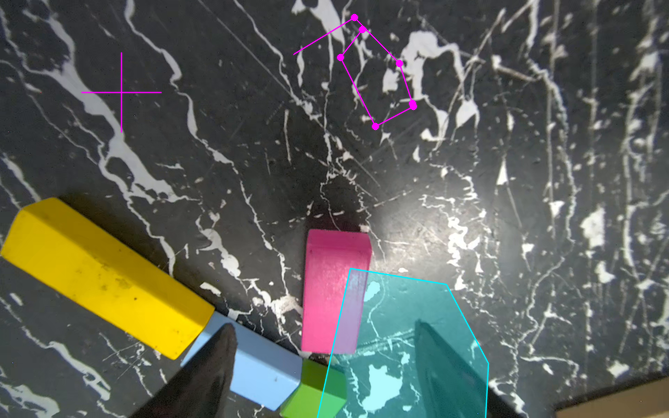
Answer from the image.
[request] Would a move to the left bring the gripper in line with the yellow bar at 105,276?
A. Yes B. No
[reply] A.
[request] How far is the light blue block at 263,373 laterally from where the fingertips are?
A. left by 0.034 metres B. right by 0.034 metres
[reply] A.
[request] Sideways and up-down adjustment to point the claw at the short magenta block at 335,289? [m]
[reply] Right by 0.003 metres and up by 0.010 metres
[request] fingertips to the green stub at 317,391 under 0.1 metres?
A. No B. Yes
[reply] B.
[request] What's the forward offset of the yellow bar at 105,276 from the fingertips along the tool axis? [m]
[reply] 0.020 metres
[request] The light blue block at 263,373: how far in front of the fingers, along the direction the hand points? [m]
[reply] 0.012 metres
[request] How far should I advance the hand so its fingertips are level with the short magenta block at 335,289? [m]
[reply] 0.014 metres
